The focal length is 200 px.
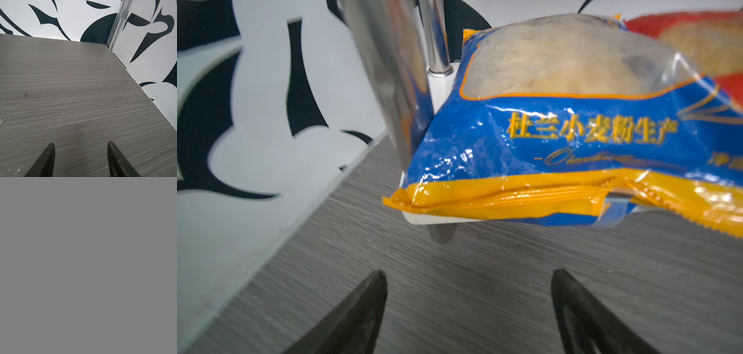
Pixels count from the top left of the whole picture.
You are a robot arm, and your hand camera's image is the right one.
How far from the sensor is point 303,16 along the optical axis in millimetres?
217

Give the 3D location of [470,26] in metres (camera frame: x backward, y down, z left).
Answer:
(-0.374, -0.256, -0.009)

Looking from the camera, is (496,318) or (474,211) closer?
(474,211)

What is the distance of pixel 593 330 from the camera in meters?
0.066

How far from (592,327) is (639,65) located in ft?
0.384

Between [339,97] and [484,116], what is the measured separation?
0.271 metres

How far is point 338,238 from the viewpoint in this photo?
0.178 metres

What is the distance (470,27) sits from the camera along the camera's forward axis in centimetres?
37.6

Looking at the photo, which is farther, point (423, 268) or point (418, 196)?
point (423, 268)

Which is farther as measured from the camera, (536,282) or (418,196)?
(536,282)

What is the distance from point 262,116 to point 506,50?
25.4 cm

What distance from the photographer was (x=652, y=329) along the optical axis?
0.131m

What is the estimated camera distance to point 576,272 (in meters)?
0.154

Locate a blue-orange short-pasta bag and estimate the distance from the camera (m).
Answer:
[559,137], 0.088 m

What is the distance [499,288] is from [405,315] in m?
0.069

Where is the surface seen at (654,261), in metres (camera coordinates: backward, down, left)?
(-0.158, 0.068, -0.151)

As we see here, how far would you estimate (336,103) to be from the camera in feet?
0.897

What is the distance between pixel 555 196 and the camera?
92mm
